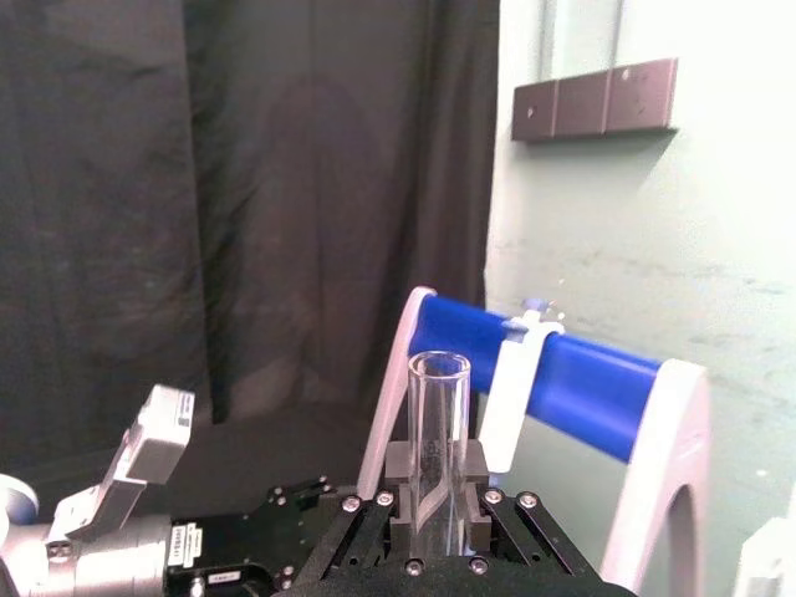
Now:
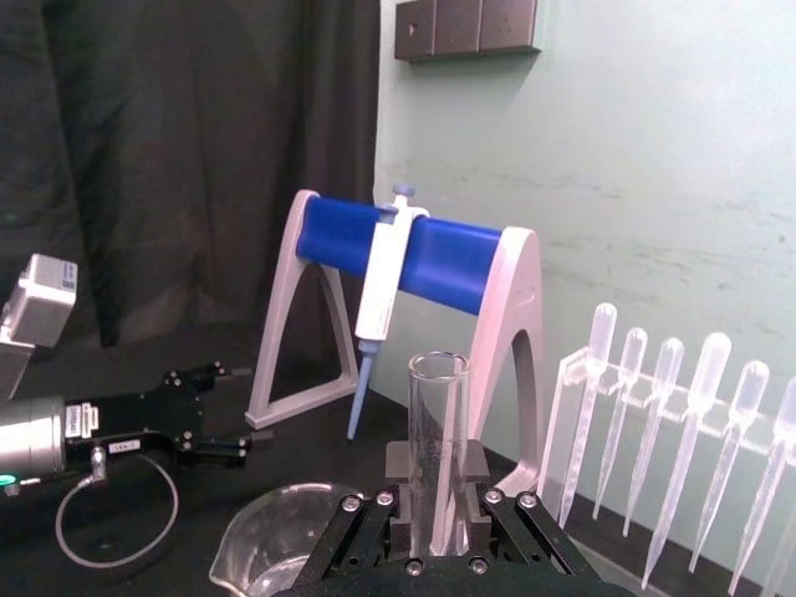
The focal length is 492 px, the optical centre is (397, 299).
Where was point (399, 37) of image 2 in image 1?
[517, 120]
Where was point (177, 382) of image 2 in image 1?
[281, 501]
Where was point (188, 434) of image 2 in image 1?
[288, 569]
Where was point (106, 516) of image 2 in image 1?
out of view
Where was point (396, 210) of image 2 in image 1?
[526, 329]
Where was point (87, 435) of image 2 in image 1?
[189, 564]
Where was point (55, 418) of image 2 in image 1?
[160, 543]
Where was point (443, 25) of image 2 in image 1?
[565, 106]
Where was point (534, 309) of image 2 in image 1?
[699, 459]
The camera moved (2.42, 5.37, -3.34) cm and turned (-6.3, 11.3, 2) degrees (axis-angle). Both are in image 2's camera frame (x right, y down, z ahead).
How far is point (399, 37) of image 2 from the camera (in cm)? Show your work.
Match in image 1: (517, 120)
Lens distortion: small
Corrected for the turn = (517, 120) rotated by (6.3, -11.3, -2) degrees = (414, 59)
Shift in y = 59 - 37 = 22 px
Pixels from centre = 59 - 299 = -240 px
Depth = (focal length * move down - pixels from centre * move ahead) / shift = (492 * 5.37 - (-240) * (-3.34)) / 22 = (2642.04 - 801.6) / 22 = 1840.44 / 22 = 83.7 cm
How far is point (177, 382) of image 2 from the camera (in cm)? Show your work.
Match in image 1: (281, 501)
Lens distortion: small
Corrected for the turn = (281, 501) rotated by (6.3, -11.3, -2) degrees = (186, 457)
Shift in y = 457 - 382 = 75 px
Pixels from centre = 457 - 299 = 158 px
Depth = (focal length * move down - pixels from centre * move ahead) / shift = (492 * 5.37 - 158 * (-3.34)) / 75 = (2642.04 - (-527.72)) / 75 = 3169.76 / 75 = 42.3 cm
